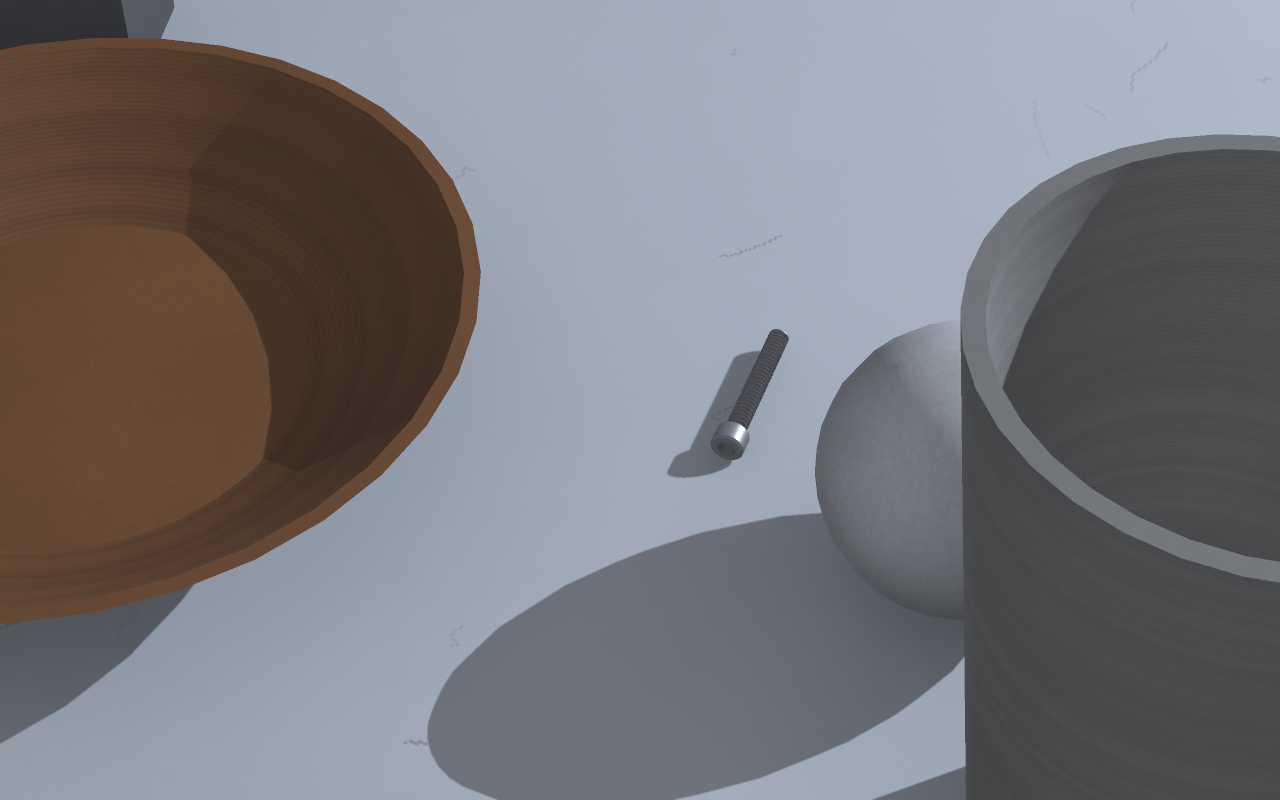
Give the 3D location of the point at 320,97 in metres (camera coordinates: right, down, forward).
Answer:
(-0.062, -0.058, 0.453)

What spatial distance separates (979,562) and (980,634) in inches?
0.56

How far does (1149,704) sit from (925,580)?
0.09 meters

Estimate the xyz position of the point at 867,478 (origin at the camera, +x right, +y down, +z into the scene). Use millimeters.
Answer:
(35, 12, 365)

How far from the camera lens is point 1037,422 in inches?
12.59

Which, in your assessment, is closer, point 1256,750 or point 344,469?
point 1256,750

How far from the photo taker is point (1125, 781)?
0.29 metres

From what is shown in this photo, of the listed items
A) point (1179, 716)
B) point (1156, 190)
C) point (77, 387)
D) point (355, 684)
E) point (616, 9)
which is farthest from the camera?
point (616, 9)

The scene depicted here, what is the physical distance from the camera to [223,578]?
39.8 cm

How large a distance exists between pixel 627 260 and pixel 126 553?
4.61 inches

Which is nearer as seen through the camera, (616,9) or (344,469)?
(344,469)

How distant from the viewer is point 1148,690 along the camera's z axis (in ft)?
0.90

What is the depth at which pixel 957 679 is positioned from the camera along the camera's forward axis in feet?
1.26

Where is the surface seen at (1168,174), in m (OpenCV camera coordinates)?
(0.069, -0.029, 0.304)

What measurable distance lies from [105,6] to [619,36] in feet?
0.35

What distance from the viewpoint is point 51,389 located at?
42.4 cm

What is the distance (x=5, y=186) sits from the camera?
45.6 centimetres

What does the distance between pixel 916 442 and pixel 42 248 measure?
18.6cm

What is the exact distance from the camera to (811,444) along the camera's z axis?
0.42 m

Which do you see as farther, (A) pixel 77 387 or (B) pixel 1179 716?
(A) pixel 77 387

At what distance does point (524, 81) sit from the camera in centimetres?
49.4

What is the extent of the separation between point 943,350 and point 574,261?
0.11 meters

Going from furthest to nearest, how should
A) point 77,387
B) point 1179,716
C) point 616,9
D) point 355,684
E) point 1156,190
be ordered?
1. point 616,9
2. point 77,387
3. point 355,684
4. point 1156,190
5. point 1179,716
